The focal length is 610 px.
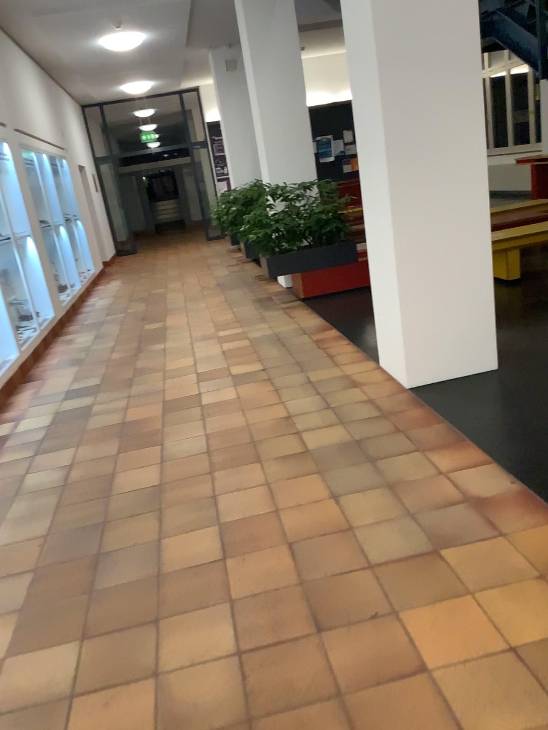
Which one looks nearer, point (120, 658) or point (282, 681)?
point (282, 681)

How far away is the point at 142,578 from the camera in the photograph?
227 centimetres

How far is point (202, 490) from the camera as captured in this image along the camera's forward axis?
284 cm

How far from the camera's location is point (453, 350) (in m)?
3.69

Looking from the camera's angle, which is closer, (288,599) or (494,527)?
(288,599)

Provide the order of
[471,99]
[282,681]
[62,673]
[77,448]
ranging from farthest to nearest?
[77,448]
[471,99]
[62,673]
[282,681]

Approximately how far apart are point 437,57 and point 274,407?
2140mm

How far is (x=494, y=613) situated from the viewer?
71.9 inches

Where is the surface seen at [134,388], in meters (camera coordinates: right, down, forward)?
(-1.02, 0.23, 4.47)

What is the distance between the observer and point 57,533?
2689 mm

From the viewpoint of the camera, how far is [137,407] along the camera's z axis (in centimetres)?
405

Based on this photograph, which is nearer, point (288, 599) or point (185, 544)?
point (288, 599)

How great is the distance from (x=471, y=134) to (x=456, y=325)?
3.57 ft

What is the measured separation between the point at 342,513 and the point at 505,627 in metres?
0.83

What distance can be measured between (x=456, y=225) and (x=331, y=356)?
1.37 metres

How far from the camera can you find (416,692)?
160cm

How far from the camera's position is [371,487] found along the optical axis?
263cm

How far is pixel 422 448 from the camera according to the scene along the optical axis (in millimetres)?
2914

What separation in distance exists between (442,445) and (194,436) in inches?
54.5

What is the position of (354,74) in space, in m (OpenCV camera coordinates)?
(0.43, -1.51, 3.23)

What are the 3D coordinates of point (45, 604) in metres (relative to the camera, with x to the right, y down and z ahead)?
(-0.84, 0.91, 2.23)

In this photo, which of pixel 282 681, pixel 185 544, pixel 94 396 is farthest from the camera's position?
pixel 94 396

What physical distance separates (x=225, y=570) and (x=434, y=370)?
199cm
